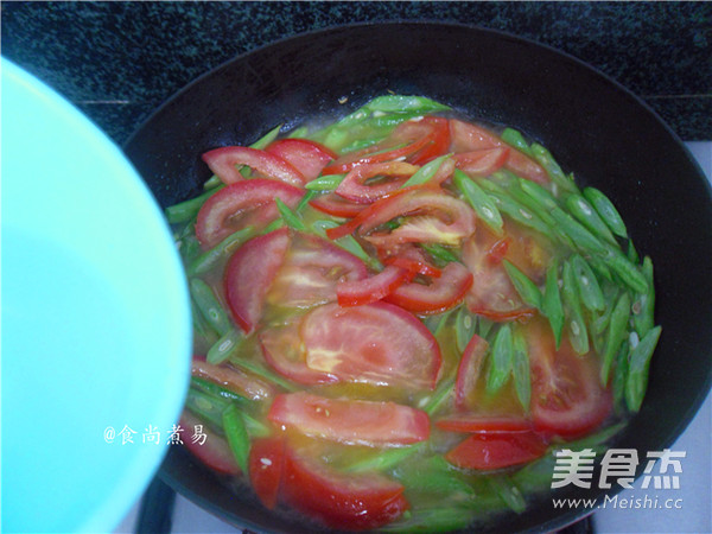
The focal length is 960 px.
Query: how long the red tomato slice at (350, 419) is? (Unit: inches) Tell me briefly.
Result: Around 2.5 in long.
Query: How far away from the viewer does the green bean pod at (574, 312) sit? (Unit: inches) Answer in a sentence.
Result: It's 16.2 in away.
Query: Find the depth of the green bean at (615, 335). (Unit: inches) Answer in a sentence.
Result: It's about 16.2 in away.
